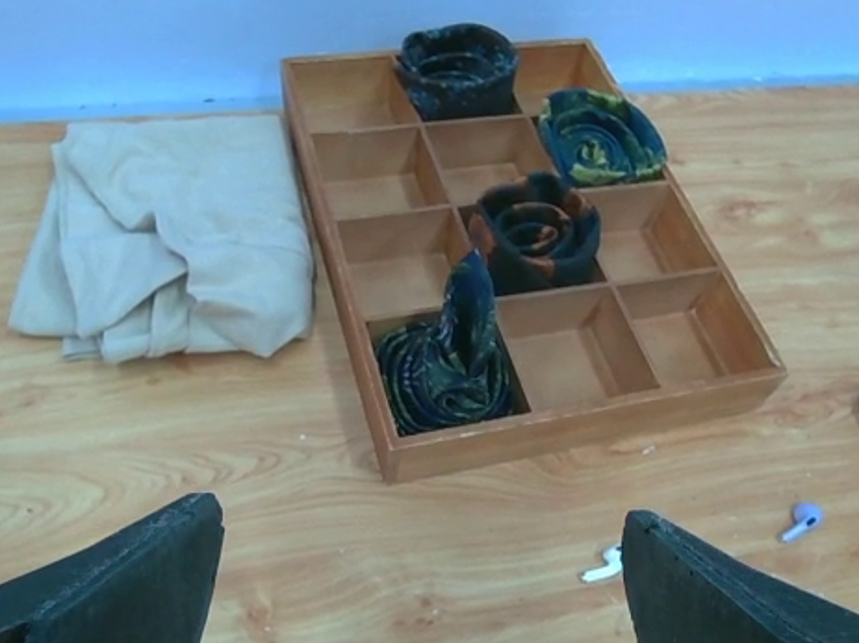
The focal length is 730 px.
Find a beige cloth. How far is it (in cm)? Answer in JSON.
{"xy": [171, 245], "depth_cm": 41.9}
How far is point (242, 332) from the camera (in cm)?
44.0
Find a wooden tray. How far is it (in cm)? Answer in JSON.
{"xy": [583, 340], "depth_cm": 50.5}
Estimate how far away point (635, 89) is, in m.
0.667
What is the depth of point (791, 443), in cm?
48.5
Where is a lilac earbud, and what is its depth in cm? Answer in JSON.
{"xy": [806, 514], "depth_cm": 44.9}
